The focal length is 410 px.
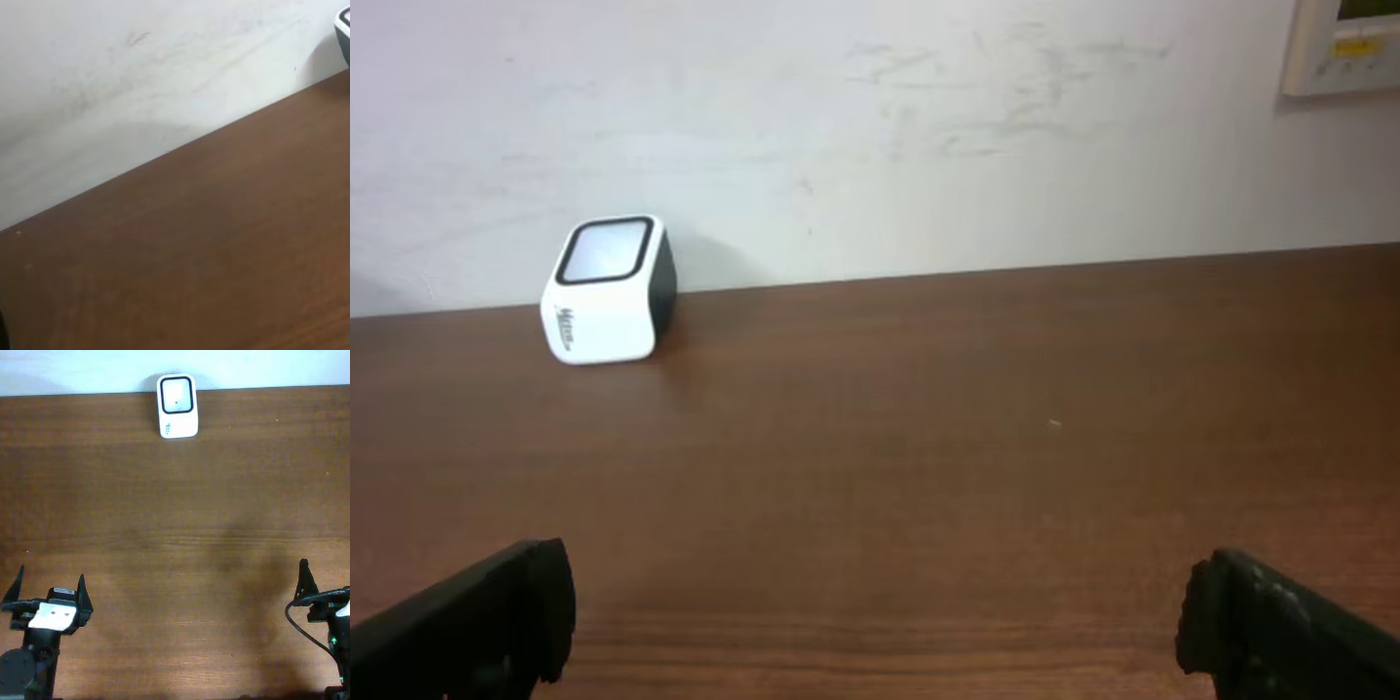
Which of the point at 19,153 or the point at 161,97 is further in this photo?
the point at 19,153

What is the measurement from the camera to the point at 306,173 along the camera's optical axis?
1.386ft

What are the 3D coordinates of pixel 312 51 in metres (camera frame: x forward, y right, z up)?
(0.577, 0.201, 0.178)

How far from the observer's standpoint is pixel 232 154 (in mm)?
537

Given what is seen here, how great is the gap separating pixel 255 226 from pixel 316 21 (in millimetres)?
334

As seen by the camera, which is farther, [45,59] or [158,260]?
[45,59]

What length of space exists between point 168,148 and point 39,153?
200 millimetres

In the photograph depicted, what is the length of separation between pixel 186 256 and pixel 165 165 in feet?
0.748

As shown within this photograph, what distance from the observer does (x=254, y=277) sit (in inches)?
13.35

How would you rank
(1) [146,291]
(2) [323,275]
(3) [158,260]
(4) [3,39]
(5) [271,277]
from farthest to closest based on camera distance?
(4) [3,39] → (3) [158,260] → (1) [146,291] → (5) [271,277] → (2) [323,275]

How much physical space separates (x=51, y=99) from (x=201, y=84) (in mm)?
219

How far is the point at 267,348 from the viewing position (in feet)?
0.910

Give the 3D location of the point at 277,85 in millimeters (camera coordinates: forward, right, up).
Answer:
(600, 154, 133)

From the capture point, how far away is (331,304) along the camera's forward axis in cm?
27.9

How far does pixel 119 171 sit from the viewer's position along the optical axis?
0.666m

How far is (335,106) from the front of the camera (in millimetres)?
511

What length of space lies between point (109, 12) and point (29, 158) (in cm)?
25.8

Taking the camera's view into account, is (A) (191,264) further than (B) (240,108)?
No

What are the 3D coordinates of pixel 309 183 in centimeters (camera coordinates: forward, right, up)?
(40.6, 13.7, -0.9)

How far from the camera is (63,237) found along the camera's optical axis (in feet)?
1.893

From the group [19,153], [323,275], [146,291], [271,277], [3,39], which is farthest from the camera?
[19,153]

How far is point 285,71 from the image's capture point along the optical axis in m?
0.590

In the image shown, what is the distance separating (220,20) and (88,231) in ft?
1.110
